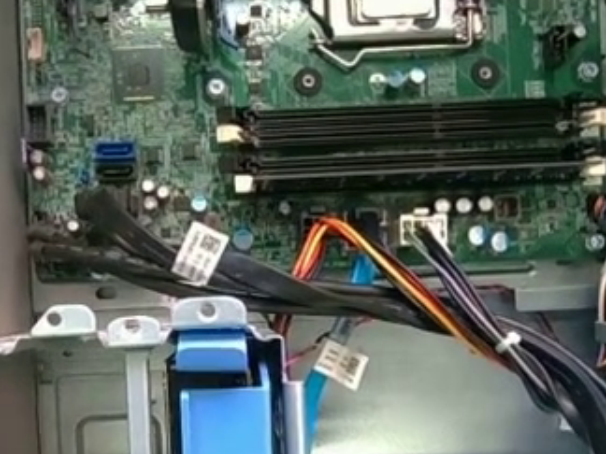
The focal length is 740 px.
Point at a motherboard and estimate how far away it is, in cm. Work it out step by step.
Location: (268, 47)
Edges: (25, 67), (603, 67)
Span in pixels = 603 - 25 = 578 px
Actual span: about 24.4 cm
Depth = focal length * actual span / span in pixels = 740 * 24.4 / 578 = 31.2 cm
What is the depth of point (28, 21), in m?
0.312
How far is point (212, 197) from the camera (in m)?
0.312
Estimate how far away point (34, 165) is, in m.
0.307
